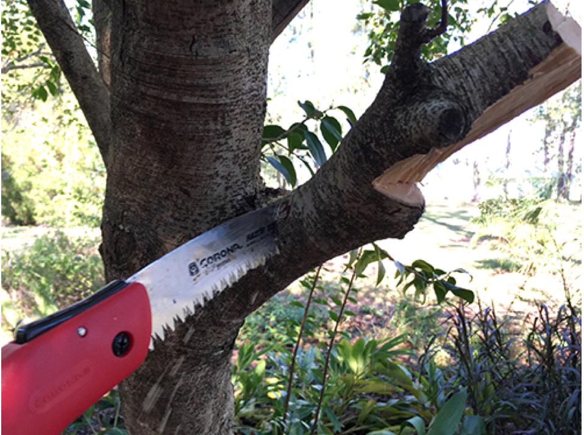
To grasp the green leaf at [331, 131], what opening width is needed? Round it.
About 1 inch
